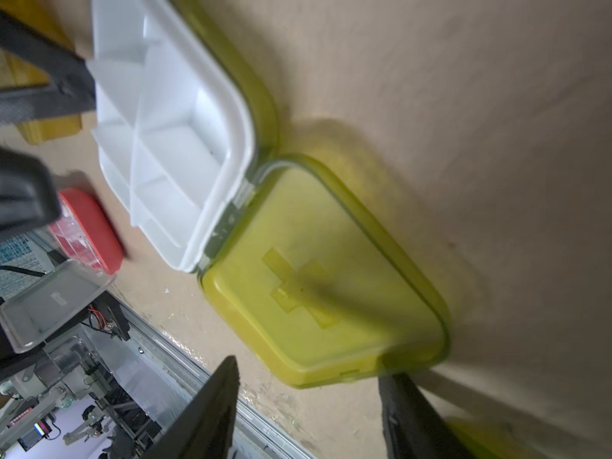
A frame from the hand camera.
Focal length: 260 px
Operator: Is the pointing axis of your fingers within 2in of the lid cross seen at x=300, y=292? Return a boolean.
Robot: True
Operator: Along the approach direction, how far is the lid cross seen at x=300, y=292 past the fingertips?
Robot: About 0.6in
